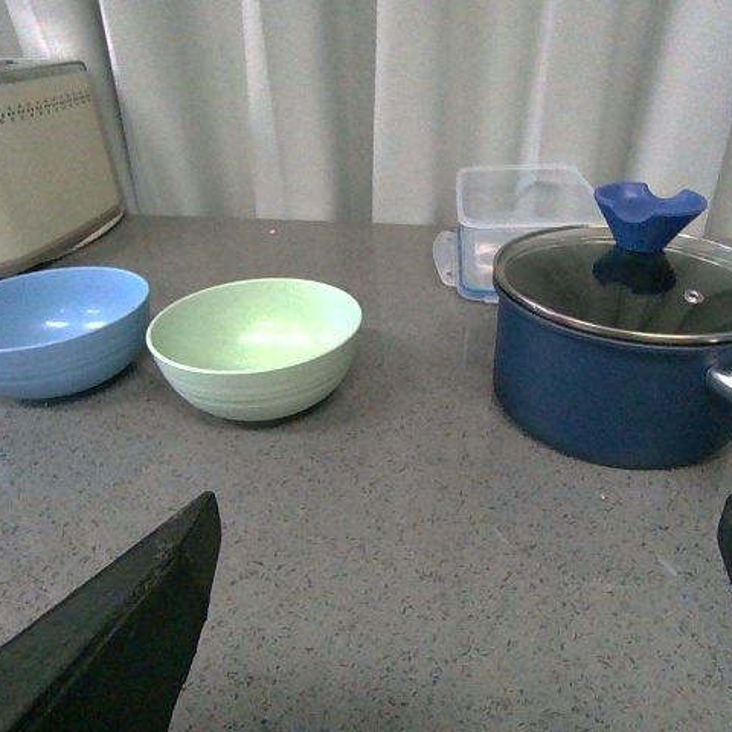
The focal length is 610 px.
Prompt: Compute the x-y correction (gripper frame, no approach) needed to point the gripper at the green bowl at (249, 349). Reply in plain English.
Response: The alignment correction needed for the green bowl at (249, 349) in the end effector's frame is 12.4 cm left and 13.6 cm down.

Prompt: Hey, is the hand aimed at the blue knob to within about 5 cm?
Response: no

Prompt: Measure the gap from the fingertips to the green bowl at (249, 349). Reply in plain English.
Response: The straight-line distance between the gripper tips and the green bowl is 36.3 cm.

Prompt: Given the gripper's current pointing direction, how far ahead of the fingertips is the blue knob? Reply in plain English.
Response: For the fingertips to be even with the blue knob, the arm must advance 25.0 cm.

